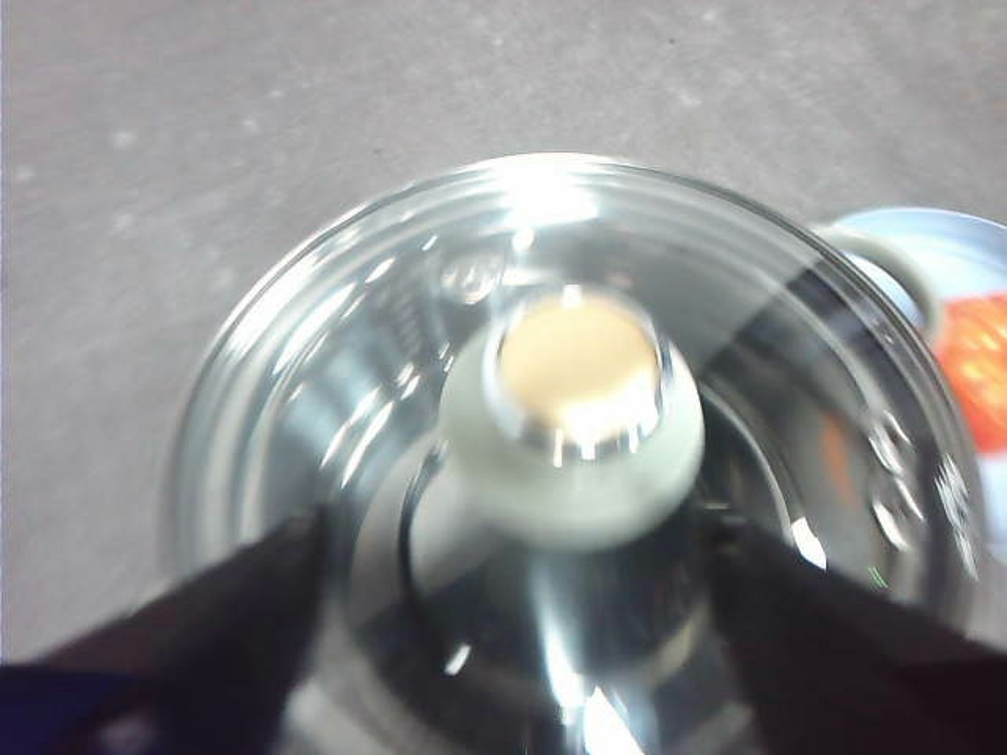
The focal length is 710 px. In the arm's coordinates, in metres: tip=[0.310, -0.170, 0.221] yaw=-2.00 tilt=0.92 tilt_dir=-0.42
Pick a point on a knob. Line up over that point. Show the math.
Knob: at (570, 422)
Going straight down, the gripper lands at: (520, 619)
Offset right in the picture ≈ 0.011 m
Offset up in the picture ≈ 0.026 m
Picture right, in the arm's axes = (cos(yaw), sin(yaw)) = (cos(-2.00), sin(-2.00)) = (-0.416, -0.909)
Picture up, in the arm's axes = (-sin(yaw), cos(yaw)) = (0.909, -0.416)
Move = offset right · picture right + offset up · picture up = 0.011 · (-0.416, -0.909) + 0.026 · (0.909, -0.416) = (0.019, -0.021) m
New position = tip + move = (0.310, -0.170) + (0.019, -0.021) = (0.329, -0.191) m
Length of the move = √(0.019² + (-0.021)²) = 0.028 m
Lined up to begin with (within 0.02 m)? 0.028 ≥ 0.02, so no
